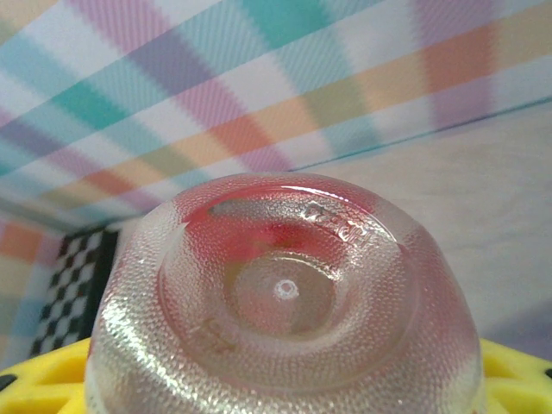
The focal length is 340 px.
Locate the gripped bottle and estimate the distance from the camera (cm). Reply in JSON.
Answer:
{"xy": [285, 294], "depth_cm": 7.7}

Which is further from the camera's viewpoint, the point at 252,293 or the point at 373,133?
the point at 373,133

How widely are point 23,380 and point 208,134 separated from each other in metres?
0.567

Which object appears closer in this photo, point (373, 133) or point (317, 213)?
point (317, 213)

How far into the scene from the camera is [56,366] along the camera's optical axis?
6.8 centimetres

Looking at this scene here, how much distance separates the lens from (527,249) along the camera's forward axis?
43.9 cm

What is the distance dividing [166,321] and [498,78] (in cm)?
58.1

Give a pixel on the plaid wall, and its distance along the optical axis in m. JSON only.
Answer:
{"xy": [260, 86], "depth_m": 0.500}

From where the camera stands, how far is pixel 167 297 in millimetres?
63

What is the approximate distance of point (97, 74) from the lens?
48.1 centimetres

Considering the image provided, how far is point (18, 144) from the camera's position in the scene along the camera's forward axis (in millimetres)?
630

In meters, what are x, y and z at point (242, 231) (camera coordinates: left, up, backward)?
(0.007, -0.006, -0.083)

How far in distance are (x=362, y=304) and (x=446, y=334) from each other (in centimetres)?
1.6

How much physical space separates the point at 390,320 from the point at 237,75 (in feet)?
1.551

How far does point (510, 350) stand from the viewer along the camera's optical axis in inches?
2.76

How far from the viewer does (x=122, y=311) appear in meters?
0.061

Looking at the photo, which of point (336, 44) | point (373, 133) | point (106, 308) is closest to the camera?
point (106, 308)

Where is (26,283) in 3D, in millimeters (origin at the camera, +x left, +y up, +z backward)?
(617, -189, -843)

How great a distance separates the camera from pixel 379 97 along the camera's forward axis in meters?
0.518
